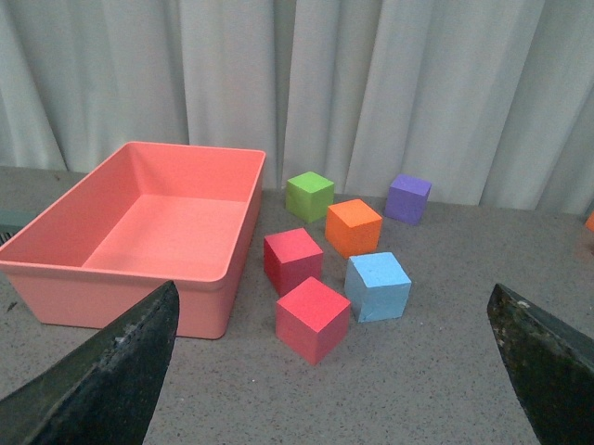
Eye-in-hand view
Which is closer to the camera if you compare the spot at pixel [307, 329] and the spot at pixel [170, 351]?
spot at pixel [170, 351]
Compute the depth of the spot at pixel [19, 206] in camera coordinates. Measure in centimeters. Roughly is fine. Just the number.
64
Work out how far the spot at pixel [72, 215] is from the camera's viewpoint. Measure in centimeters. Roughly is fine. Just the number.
49
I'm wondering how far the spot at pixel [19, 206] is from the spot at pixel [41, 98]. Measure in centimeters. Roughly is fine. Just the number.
21
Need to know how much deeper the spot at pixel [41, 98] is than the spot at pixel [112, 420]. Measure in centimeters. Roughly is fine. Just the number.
63
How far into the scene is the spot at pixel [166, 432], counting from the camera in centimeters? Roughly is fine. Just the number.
34
